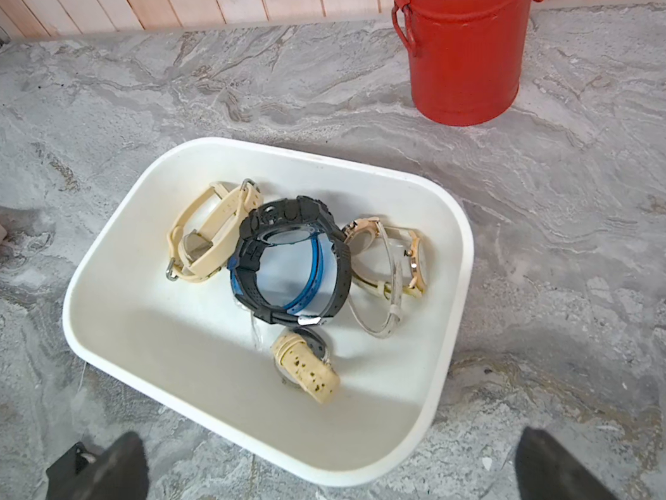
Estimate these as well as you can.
Is the separation between the storage box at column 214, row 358 and the tool tip below 40 centimetres? Write 1 for yes and 0 for no.

1

